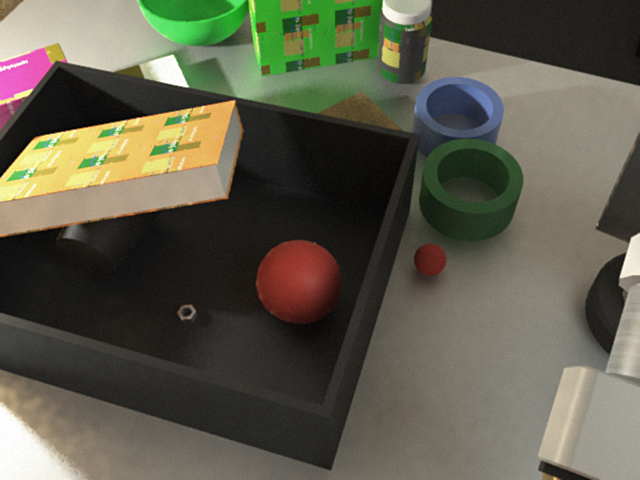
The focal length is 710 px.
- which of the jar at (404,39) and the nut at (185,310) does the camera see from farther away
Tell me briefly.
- Looks like the jar.
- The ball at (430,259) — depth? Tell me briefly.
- It's 70.7 centimeters away.
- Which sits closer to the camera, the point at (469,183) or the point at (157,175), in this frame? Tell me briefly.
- The point at (157,175) is nearer the lens.
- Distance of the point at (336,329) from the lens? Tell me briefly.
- About 69.4 centimeters from the camera.
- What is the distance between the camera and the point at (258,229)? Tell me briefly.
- The depth is 76.8 centimeters.
